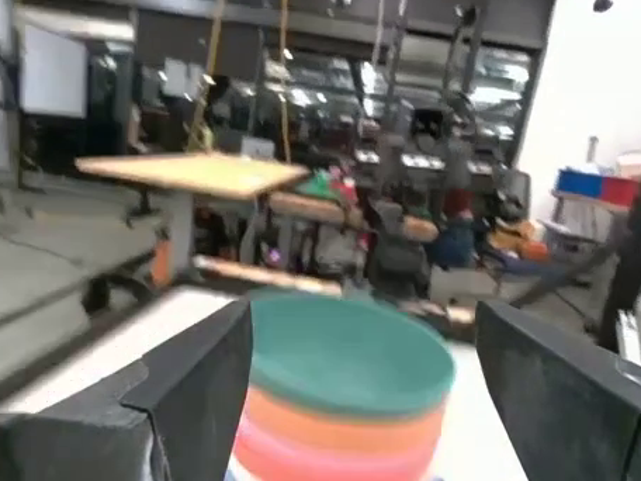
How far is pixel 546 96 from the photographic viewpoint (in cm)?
412.7

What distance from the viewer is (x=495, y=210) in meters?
2.069

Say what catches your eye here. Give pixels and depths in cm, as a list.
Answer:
- dark green bowl (352, 355): 33.5 cm

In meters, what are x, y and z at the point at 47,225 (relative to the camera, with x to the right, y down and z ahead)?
(-2.489, -0.135, 4.128)

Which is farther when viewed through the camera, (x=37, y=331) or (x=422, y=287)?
(x=37, y=331)

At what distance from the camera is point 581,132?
13.460ft

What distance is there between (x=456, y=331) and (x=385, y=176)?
30.7cm

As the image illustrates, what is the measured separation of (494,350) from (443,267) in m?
2.295

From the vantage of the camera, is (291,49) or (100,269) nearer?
(100,269)

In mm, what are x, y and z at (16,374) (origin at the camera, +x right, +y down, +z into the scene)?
(-315, 139, 467)

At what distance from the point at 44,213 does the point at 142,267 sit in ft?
5.976

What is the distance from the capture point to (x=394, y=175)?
629 mm

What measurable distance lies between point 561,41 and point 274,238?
3.301 meters

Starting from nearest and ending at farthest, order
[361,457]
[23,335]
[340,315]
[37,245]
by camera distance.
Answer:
[361,457] → [340,315] → [23,335] → [37,245]

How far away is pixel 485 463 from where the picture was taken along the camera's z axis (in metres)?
0.474

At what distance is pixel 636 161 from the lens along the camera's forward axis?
3.372 meters

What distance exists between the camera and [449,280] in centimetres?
353.3

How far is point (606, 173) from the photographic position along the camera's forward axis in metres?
3.518
